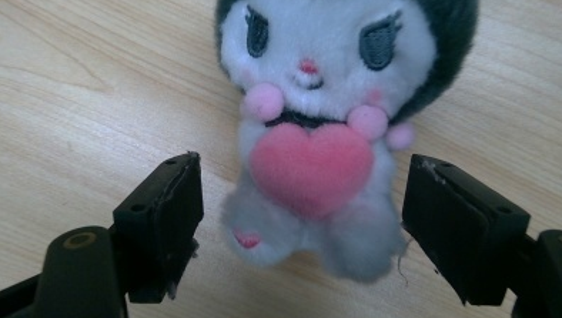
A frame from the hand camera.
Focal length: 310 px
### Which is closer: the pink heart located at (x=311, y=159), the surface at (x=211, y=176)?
pink heart located at (x=311, y=159)

